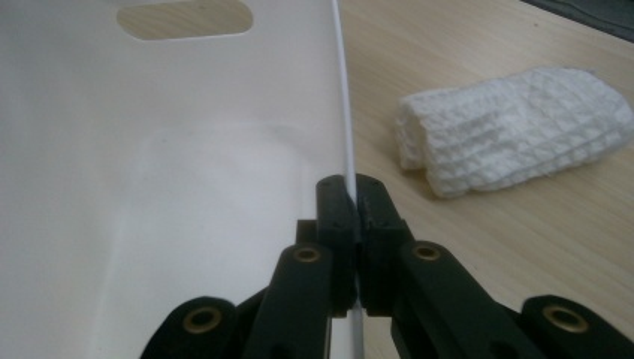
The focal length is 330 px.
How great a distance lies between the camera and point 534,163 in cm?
23.3

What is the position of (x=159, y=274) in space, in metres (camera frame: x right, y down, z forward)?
(-0.112, 0.068, 0.232)

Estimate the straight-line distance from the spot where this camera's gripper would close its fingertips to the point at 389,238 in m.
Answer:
0.039

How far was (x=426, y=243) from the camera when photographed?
73mm

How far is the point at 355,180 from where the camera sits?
3.82 inches

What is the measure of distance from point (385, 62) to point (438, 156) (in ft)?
0.420

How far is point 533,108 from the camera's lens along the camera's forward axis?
0.234 meters

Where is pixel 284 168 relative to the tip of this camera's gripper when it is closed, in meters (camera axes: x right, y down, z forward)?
(-0.034, -0.015, 0.150)

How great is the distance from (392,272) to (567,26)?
374 mm

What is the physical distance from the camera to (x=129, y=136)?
0.271 metres

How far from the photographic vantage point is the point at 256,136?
277mm

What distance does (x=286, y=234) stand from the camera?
0.778 feet

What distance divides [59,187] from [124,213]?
0.047m

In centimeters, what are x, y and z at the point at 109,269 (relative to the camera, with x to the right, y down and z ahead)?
(-15.1, 6.7, 23.7)

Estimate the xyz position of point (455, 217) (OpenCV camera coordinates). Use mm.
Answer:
(102, 28, 239)

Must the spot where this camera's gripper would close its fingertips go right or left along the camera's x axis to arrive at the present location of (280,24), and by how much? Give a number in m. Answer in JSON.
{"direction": "left", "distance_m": 0.033}

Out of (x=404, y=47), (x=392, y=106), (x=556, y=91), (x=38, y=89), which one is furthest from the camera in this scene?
(x=404, y=47)

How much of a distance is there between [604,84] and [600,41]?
0.386 ft

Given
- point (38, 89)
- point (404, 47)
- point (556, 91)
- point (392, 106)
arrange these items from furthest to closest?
point (404, 47)
point (392, 106)
point (556, 91)
point (38, 89)

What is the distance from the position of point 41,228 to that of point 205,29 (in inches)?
9.25

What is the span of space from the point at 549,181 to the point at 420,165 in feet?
0.331

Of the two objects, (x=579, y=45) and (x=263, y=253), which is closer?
(x=263, y=253)

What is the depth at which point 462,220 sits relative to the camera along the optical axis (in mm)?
237

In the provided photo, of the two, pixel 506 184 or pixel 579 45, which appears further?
pixel 579 45

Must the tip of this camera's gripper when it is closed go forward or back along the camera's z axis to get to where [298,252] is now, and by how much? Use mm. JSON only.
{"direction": "back", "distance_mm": 41}

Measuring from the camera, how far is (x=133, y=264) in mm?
237

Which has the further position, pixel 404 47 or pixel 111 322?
pixel 404 47
